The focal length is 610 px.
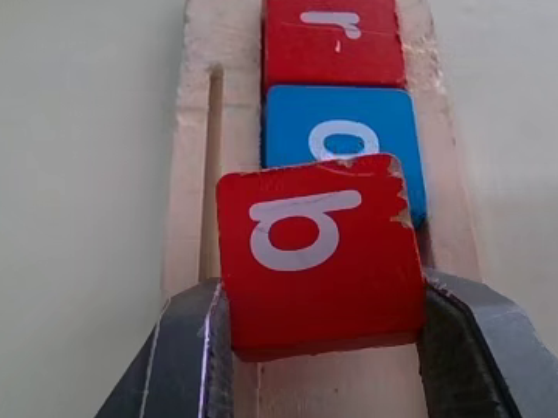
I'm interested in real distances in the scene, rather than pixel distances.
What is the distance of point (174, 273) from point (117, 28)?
75mm

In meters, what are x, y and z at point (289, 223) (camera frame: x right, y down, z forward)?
(0.002, 0.002, 0.098)

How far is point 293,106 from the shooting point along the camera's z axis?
0.131m

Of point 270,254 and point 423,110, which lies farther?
point 423,110

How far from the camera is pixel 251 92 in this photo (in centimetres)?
14.0

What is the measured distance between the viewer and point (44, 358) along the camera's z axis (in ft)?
0.351

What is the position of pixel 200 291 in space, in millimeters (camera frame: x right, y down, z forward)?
(-12, 13, 92)

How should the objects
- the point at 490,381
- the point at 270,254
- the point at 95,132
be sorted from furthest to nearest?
the point at 95,132 → the point at 270,254 → the point at 490,381

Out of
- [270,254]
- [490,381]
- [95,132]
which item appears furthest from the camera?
[95,132]

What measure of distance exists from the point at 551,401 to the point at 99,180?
0.098m

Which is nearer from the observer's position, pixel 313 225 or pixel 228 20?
pixel 313 225

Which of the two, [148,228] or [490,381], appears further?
[148,228]

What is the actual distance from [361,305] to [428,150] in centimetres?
5.3

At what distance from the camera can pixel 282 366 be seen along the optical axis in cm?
10.7

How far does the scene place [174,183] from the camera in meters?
0.125

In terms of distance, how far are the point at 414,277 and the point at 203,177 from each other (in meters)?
0.052

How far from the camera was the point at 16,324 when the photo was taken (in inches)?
4.33

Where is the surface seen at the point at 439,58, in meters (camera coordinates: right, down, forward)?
(0.039, -0.037, 0.154)

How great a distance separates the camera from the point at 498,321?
7.5 centimetres

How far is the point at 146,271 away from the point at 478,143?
0.079 m

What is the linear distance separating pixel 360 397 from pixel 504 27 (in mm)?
107

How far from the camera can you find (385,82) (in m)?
0.137

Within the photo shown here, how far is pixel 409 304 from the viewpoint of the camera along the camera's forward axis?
0.301 feet
